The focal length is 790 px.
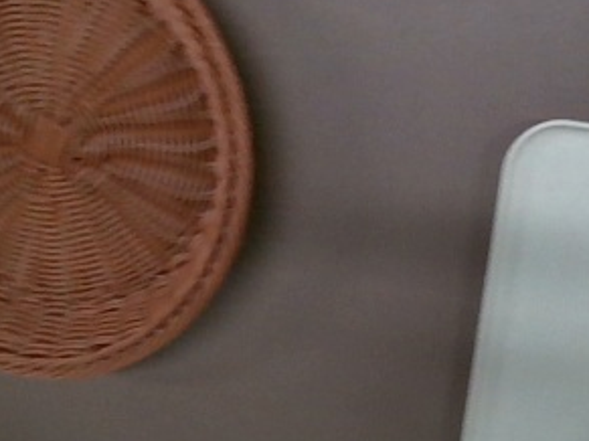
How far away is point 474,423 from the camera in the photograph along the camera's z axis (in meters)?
0.509

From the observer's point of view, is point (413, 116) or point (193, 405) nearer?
point (413, 116)

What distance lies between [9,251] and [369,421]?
272 mm

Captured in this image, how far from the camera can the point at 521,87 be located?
0.464 meters

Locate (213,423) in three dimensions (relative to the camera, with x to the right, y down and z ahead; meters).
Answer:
(-0.056, 0.144, 0.563)

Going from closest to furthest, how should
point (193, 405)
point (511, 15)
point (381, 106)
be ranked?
point (511, 15) < point (381, 106) < point (193, 405)

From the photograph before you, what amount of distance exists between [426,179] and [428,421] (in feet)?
0.542

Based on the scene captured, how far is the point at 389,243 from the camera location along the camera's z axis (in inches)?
19.86

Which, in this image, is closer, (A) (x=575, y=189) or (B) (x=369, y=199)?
(A) (x=575, y=189)

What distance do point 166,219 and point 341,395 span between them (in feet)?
0.541

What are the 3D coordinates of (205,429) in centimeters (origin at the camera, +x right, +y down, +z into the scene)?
(-6.1, 14.9, 56.6)

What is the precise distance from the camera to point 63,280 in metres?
0.557

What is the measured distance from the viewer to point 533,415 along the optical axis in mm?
498

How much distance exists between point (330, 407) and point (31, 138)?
0.268 metres

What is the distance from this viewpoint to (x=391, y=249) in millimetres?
505

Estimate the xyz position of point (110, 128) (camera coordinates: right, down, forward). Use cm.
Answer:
(-11.6, -5.9, 52.8)

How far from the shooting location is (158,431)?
0.576 m

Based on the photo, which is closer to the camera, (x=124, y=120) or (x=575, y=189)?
(x=575, y=189)

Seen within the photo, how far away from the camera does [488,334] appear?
0.495m

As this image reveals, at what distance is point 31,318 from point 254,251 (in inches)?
6.15

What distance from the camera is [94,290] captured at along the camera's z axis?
0.551m

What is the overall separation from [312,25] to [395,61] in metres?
0.056

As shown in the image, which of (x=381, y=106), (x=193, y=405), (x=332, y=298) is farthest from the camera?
(x=193, y=405)
